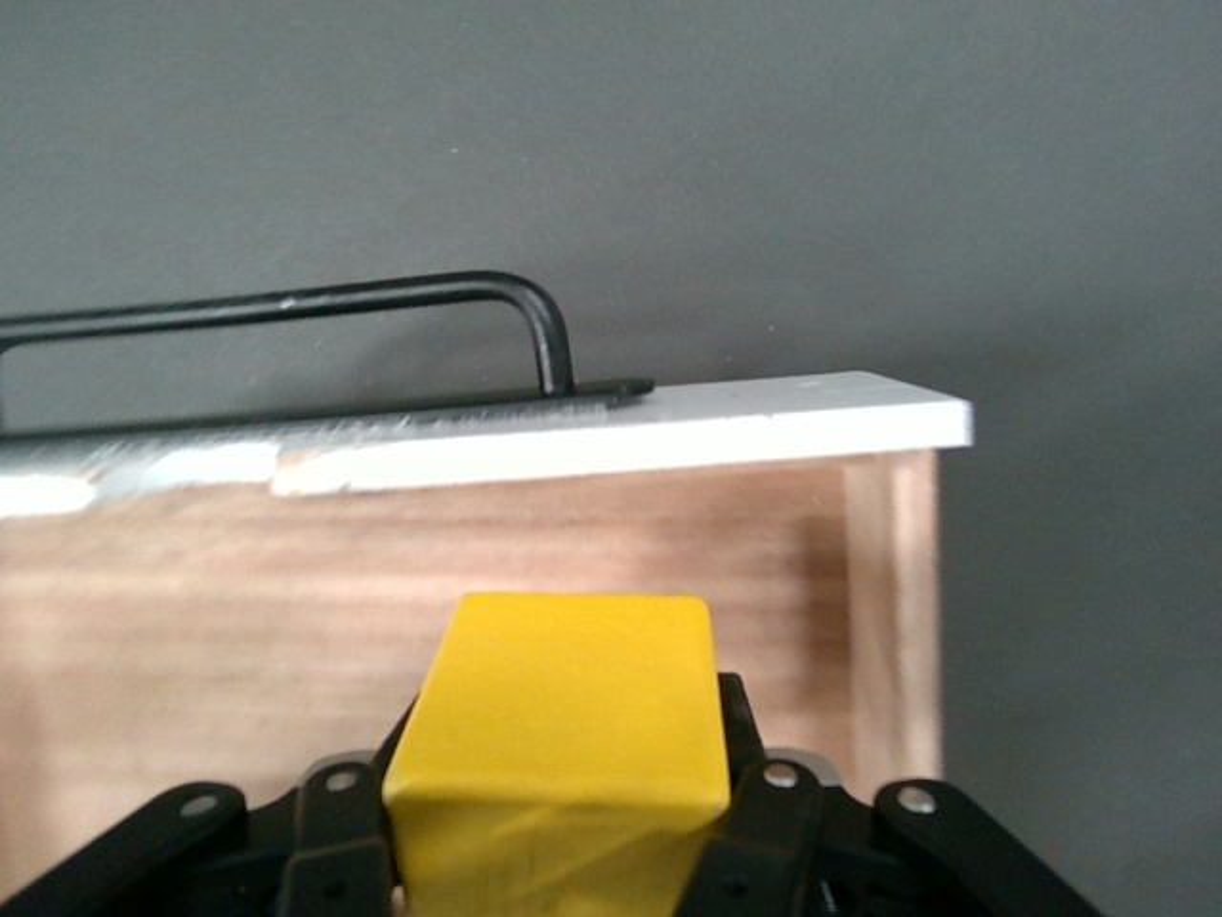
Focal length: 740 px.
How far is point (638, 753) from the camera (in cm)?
11.2
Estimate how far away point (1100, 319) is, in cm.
31.4
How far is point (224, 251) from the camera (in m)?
0.32
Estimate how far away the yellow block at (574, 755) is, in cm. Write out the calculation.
True span: about 5.1 cm
Opposite edges: (394, 755), (724, 755)
Span in pixels = 724 - 394 = 330 px
Distance = focal length * true span / span in pixels = 740 * 5.1 / 330 = 11.4 cm
